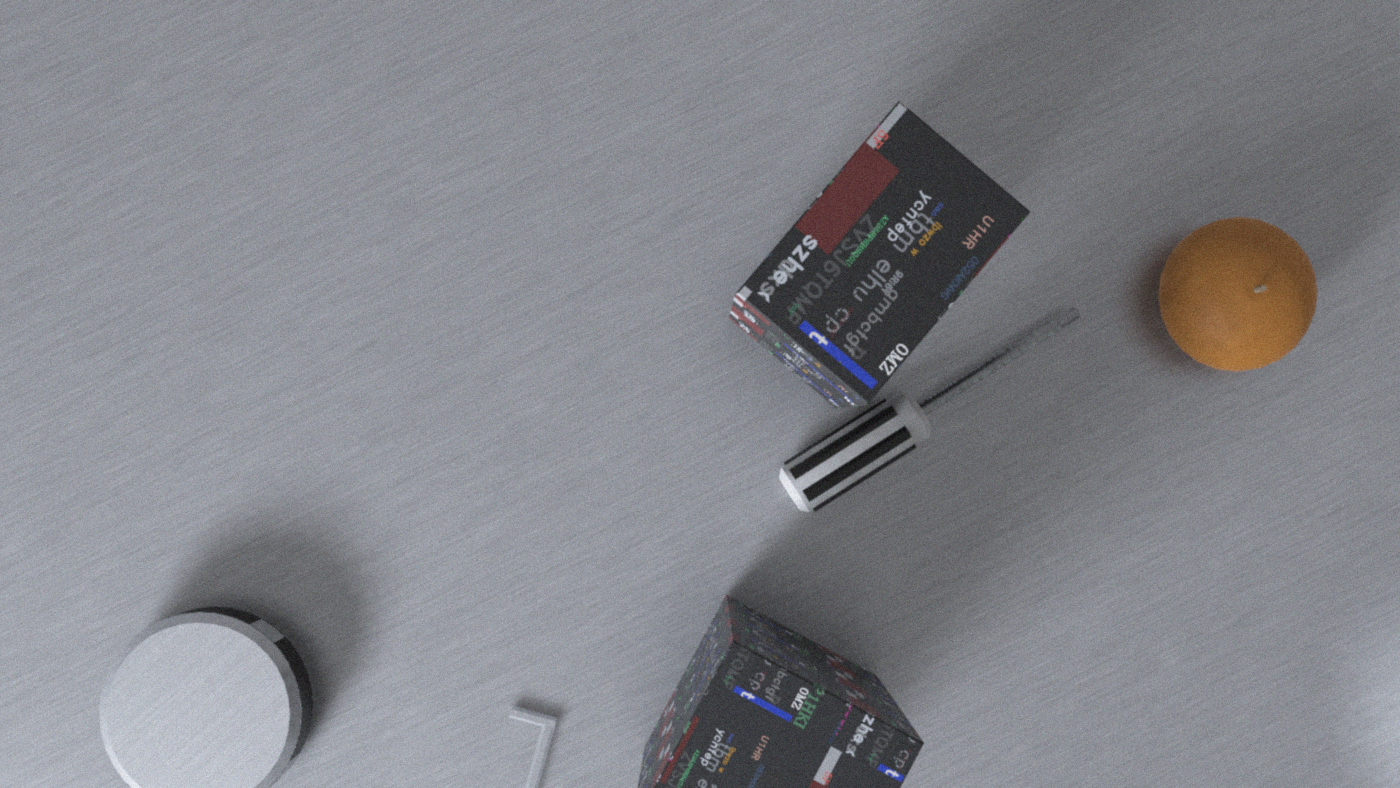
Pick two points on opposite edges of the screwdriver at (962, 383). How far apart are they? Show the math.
Actual size ≈ 14.7 cm
Edge pixels: (789, 493), (1077, 311)
Size in pixels = √((1077 − 789)² + (493 − 311)²) = 341 px
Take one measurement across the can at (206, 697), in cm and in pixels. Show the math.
Actual size ≈ 8.7 cm
Edge pixels: (101, 697), (312, 697)
Size in pixels = 312 − 101 = 211 px
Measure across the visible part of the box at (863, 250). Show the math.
Actual size ≈ 6.1 cm
Edge pixels: (810, 206), (941, 316)
Size in pixels = √((941 − 810)² + (316 − 206)²) = 171 px
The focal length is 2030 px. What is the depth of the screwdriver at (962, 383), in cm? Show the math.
Distance = focal length × actual size ÷ size in pixels = 2030 × 14.7 ÷ 341 = 87.5 cm
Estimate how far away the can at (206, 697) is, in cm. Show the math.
Distance = focal length × actual size ÷ size in pixels = 2030 × 8.7 ÷ 211 = 83.7 cm
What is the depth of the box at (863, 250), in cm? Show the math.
Distance = focal length × actual size ÷ size in pixels = 2030 × 6.1 ÷ 171 = 72.4 cm
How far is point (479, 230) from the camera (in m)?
0.89
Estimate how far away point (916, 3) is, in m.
0.89
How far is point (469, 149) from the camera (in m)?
0.89
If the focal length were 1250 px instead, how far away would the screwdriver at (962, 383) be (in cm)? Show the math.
Distance = focal length × actual size ÷ size in pixels = 1250 × 14.7 ÷ 341 = 53.9 cm
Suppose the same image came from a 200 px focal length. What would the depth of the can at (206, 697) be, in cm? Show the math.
Distance = focal length × actual size ÷ size in pixels = 200 × 8.7 ÷ 211 = 8.2 cm
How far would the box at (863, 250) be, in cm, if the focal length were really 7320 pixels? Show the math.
Distance = focal length × actual size ÷ size in pixels = 7320 × 6.1 ÷ 171 = 261.1 cm
